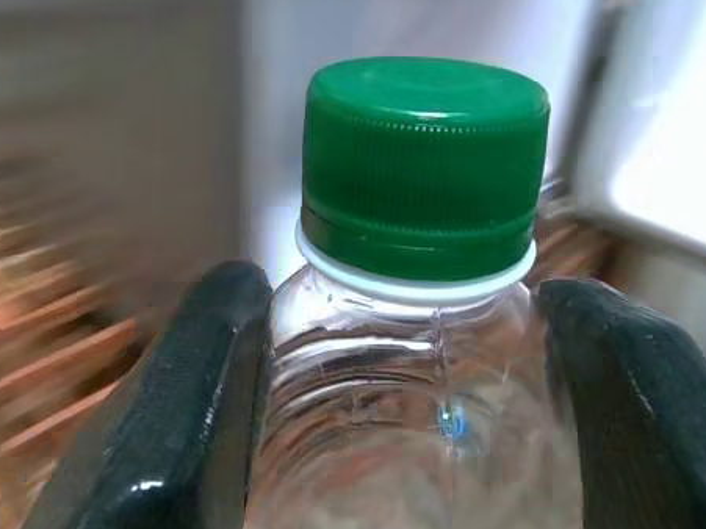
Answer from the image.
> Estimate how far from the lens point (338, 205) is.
0.076 m
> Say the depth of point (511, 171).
0.071 m
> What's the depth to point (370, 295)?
0.080 m
